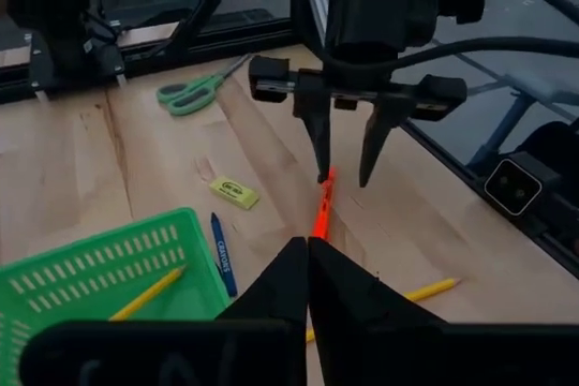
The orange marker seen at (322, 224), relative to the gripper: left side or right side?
Right.
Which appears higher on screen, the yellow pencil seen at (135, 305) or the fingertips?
The fingertips.
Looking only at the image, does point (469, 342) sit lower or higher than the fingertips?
Lower.
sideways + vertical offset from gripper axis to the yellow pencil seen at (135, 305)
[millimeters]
Left by 116 millimeters and down by 105 millimeters.
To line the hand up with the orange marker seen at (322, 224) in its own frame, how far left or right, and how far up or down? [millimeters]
Right by 29 millimeters and down by 82 millimeters.
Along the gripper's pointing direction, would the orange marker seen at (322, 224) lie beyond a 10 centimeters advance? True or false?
True.
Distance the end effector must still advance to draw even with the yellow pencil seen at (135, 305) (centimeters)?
About 11.3 centimeters.
